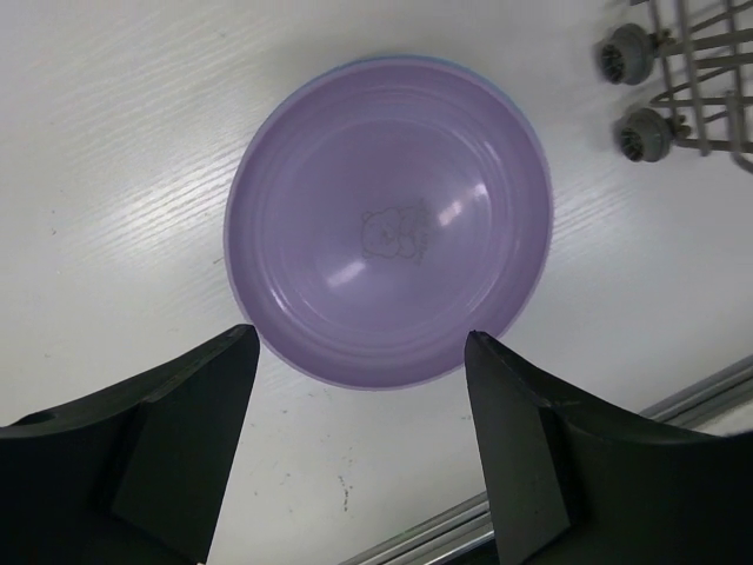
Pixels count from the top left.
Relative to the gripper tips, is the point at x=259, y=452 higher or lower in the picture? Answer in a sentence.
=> The point at x=259, y=452 is lower in the picture.
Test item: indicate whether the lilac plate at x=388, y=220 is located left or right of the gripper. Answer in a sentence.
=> The lateral correction needed for the lilac plate at x=388, y=220 is to the right.
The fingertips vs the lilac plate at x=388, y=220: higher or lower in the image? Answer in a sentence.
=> The fingertips are lower in the image.
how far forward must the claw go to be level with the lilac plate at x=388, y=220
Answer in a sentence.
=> The lilac plate at x=388, y=220 lies ahead of the gripper tips, along the gripper axis, by 5.1 inches.
